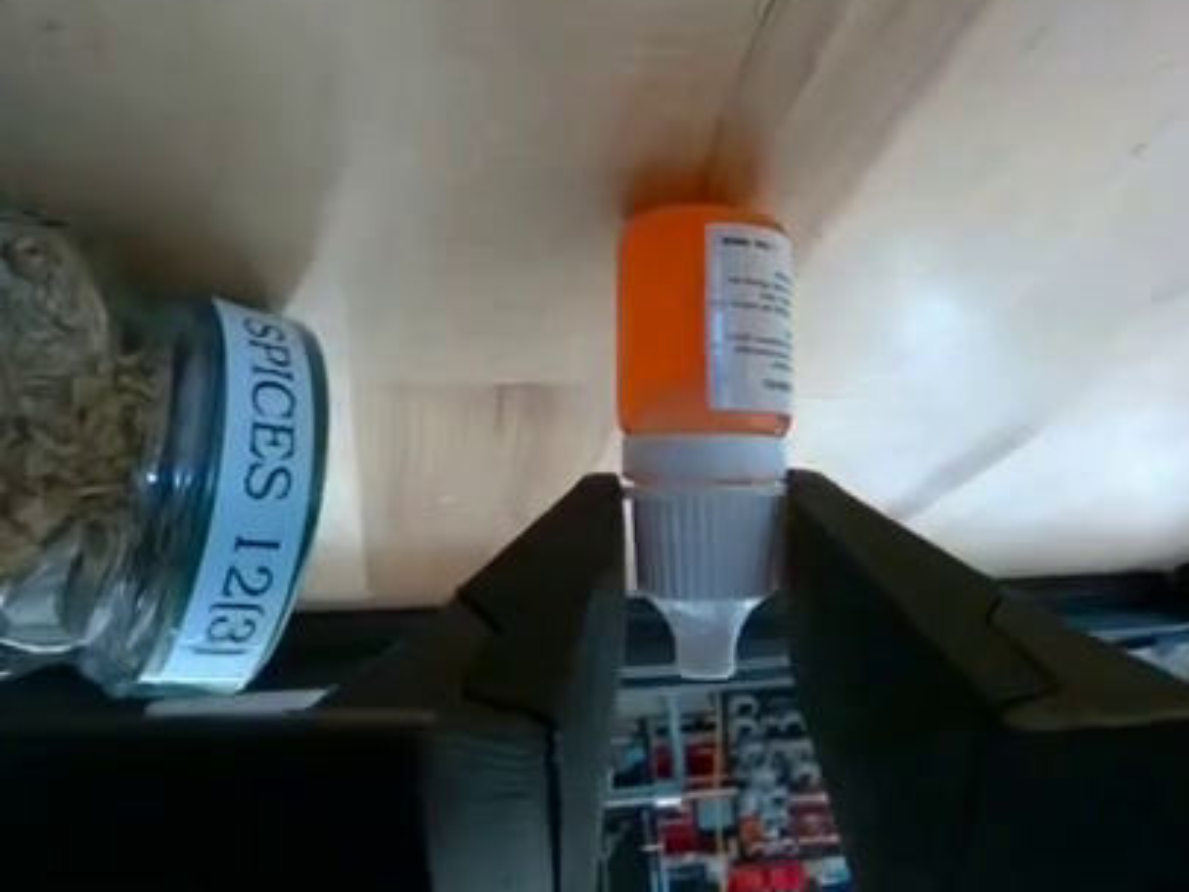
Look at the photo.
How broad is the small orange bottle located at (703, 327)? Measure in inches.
0.6 in
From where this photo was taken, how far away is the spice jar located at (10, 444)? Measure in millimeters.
85 mm
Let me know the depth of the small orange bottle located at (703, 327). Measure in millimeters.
97 mm
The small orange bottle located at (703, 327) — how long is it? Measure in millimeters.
49 mm
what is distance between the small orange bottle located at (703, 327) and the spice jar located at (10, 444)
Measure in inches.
2.6 in
